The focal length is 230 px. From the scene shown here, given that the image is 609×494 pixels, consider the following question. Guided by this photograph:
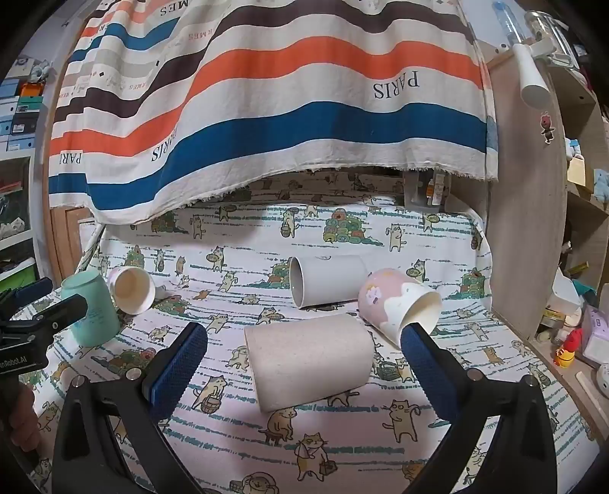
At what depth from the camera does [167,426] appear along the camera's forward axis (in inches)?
5.39

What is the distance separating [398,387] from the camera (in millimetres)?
200

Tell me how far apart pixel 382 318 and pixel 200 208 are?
398 millimetres

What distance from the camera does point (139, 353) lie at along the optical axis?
221mm

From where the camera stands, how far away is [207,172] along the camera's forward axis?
32.1 cm

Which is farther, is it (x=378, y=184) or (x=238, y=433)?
(x=378, y=184)

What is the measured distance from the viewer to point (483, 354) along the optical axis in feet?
0.729

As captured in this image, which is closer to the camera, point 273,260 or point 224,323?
point 224,323

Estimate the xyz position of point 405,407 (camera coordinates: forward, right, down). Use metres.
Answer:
(0.172, 0.096, 0.144)

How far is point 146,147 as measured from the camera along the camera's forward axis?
398mm

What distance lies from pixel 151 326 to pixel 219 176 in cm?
25.0

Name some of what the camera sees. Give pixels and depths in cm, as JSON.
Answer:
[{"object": "pink cup", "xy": [396, 304], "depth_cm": 24.7}, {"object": "grey cup", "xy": [327, 279], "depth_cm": 33.9}, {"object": "beige cup", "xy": [310, 359], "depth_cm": 16.7}]

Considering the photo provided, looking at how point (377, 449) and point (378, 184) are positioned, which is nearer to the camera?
point (377, 449)

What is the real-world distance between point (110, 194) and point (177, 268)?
0.814ft

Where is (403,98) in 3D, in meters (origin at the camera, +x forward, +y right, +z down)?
(0.316, 0.174, -0.280)

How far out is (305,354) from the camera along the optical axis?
0.549 feet

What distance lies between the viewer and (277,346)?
0.168 m

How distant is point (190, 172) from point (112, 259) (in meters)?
0.393
